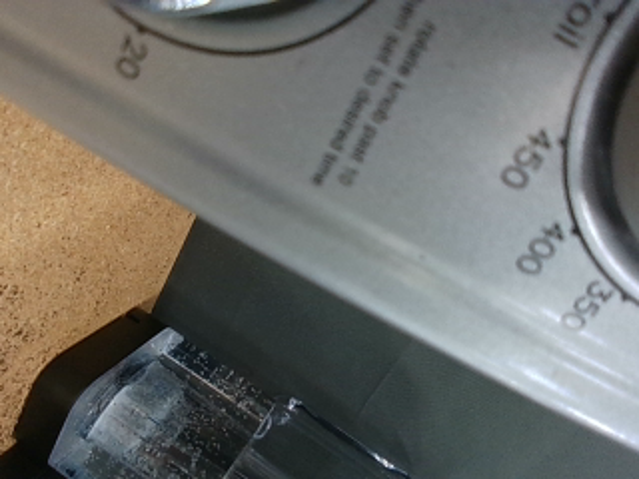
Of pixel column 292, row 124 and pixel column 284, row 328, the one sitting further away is pixel column 284, row 328.
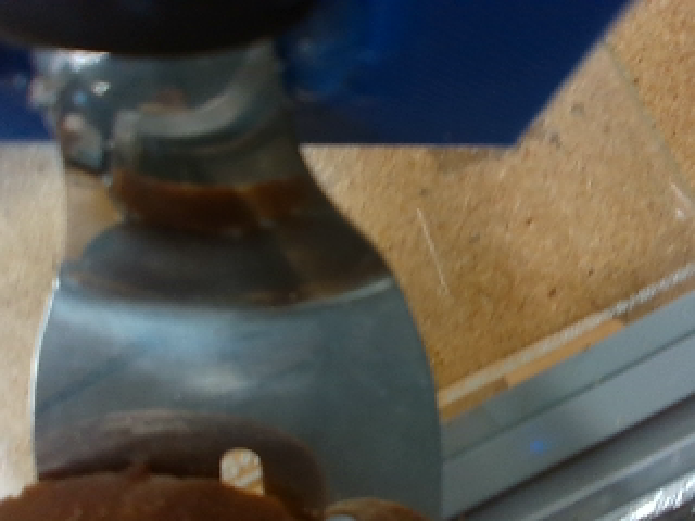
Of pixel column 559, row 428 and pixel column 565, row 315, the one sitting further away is pixel column 565, row 315.
